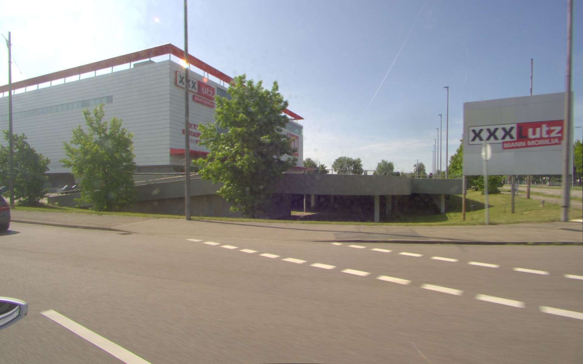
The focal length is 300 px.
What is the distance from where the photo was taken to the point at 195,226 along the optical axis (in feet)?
36.7

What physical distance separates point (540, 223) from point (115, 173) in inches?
1041

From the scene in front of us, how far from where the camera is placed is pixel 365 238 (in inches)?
342

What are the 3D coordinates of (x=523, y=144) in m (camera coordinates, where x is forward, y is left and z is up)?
(16.52, -12.81, 2.30)

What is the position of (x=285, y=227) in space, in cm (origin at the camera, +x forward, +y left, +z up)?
(1086, 25, -140)

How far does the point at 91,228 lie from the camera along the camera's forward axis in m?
11.0

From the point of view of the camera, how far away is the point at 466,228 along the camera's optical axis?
393 inches

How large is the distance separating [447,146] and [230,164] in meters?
35.9

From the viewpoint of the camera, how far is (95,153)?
2146cm

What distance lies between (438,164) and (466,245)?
70.4 m

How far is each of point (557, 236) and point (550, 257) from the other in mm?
3042

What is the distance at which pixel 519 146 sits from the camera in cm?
1660

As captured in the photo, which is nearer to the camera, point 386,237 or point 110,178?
point 386,237

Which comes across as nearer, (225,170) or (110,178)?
(225,170)

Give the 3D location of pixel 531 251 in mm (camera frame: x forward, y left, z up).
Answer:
(7178, -5776, -1474)

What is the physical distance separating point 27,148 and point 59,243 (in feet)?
87.6

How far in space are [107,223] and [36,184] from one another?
22.6 meters

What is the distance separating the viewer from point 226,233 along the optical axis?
32.3 feet

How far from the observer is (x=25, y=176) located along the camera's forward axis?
27453mm

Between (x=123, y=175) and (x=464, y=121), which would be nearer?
(x=464, y=121)

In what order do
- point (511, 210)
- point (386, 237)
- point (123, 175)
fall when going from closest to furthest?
point (386, 237), point (511, 210), point (123, 175)

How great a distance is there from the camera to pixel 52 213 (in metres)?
15.9

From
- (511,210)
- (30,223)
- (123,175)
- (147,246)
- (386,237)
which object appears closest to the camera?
(147,246)
